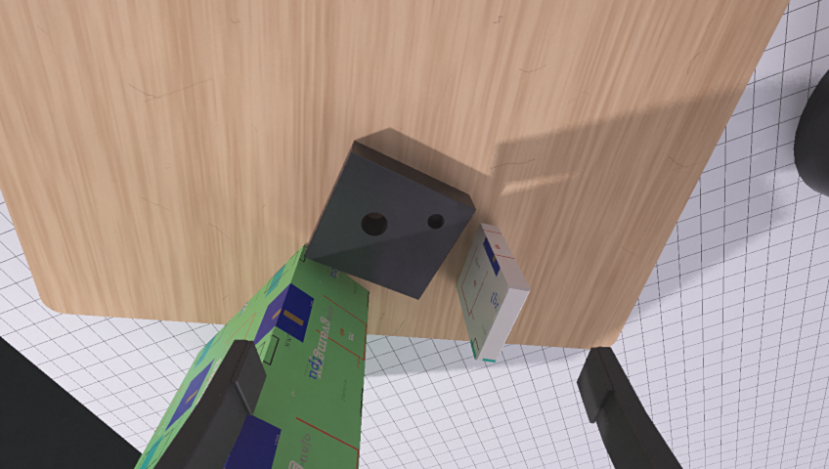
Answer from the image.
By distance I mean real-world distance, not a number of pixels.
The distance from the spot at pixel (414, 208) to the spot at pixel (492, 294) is 56 millimetres.
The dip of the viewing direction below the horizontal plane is 61°.
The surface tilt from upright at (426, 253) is 90°.
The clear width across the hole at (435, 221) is 9 millimetres.
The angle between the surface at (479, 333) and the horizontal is 90°.
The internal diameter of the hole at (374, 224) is 13 millimetres.
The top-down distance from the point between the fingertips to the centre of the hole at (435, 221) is 16 millimetres.
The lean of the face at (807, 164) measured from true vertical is 1°.
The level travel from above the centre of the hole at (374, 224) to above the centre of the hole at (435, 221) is 31 millimetres.
